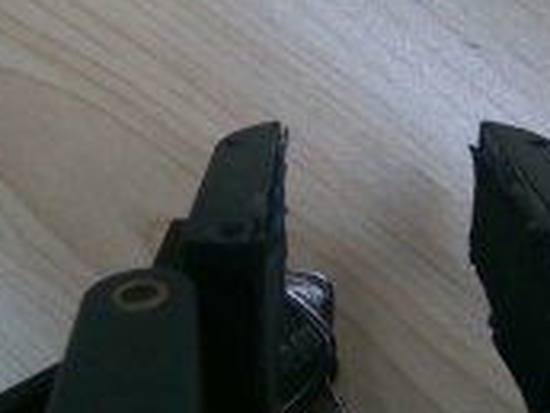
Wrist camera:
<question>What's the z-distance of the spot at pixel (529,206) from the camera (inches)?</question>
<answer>3.1</answer>
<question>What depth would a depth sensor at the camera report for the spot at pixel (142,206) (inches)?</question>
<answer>5.3</answer>
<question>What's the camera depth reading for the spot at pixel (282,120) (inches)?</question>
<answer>5.3</answer>
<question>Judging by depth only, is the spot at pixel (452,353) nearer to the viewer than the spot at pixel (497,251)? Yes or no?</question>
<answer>No</answer>
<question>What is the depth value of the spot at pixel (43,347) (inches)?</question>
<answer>5.4</answer>
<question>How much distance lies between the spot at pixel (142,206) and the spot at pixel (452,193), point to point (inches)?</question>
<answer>2.3</answer>
